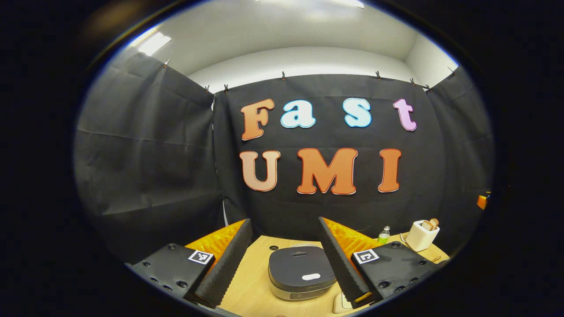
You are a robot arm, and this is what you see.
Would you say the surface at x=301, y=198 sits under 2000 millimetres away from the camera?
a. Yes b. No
a

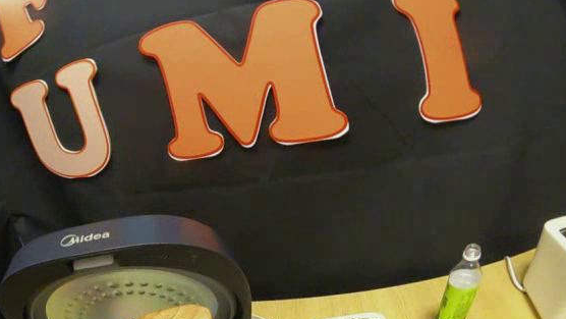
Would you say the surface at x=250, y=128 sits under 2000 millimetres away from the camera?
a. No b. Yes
b

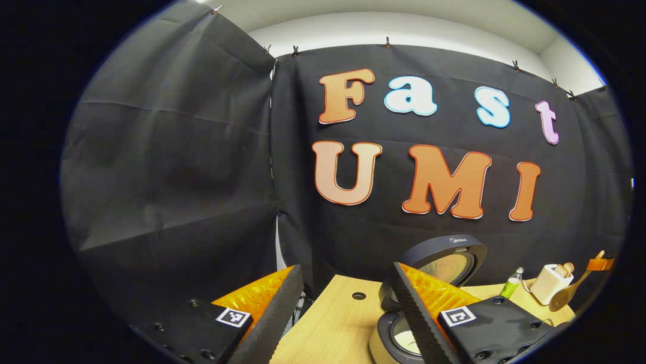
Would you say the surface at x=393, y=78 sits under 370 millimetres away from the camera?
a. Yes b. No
b

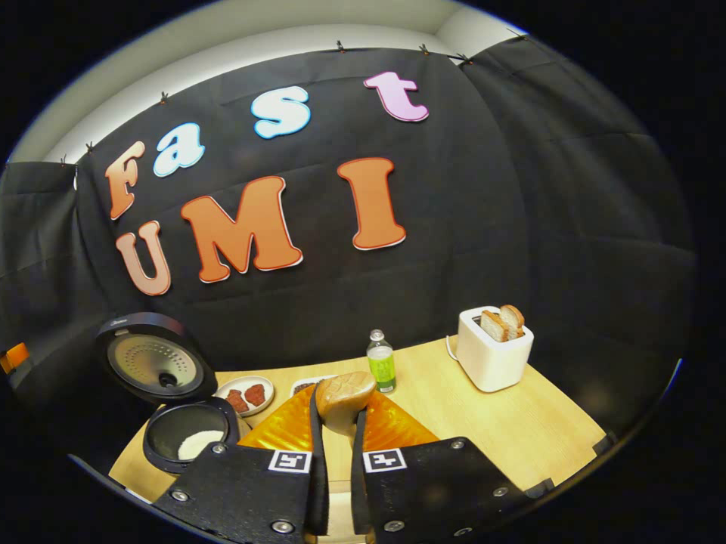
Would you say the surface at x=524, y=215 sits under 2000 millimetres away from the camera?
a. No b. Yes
b

